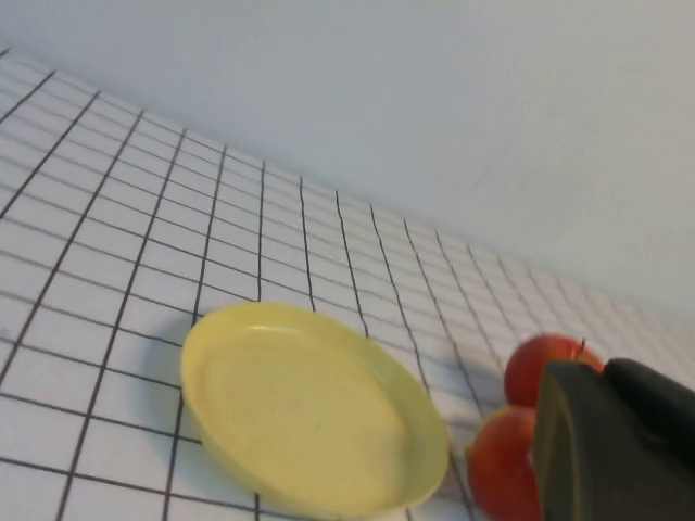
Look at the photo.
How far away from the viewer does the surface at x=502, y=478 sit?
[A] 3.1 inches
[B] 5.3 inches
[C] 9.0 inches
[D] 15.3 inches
D
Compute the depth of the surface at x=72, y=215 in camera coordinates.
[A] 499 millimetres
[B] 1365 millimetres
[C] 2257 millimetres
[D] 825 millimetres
A
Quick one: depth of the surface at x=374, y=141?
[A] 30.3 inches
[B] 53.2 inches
A
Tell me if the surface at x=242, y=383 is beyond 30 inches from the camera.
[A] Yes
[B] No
B
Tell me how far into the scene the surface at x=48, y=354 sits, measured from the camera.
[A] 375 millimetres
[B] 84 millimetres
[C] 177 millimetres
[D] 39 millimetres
A
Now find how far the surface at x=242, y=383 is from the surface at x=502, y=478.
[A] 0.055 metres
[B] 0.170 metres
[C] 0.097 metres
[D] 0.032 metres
B
